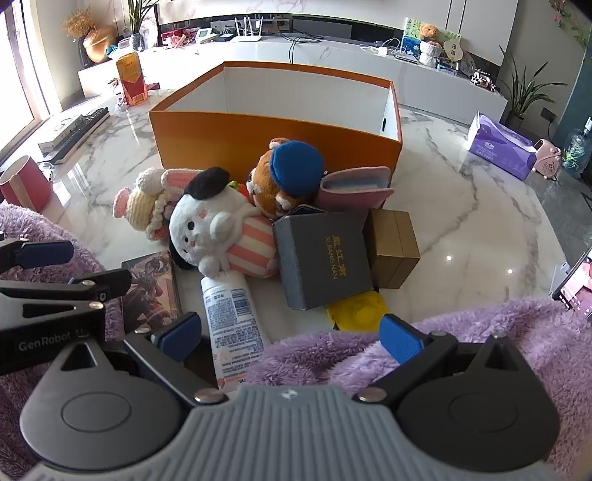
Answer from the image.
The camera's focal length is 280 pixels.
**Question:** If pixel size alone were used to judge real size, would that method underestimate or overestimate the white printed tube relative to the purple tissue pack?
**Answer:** Overestimate

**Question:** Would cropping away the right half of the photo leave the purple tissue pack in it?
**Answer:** No

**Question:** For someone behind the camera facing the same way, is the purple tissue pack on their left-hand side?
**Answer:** No

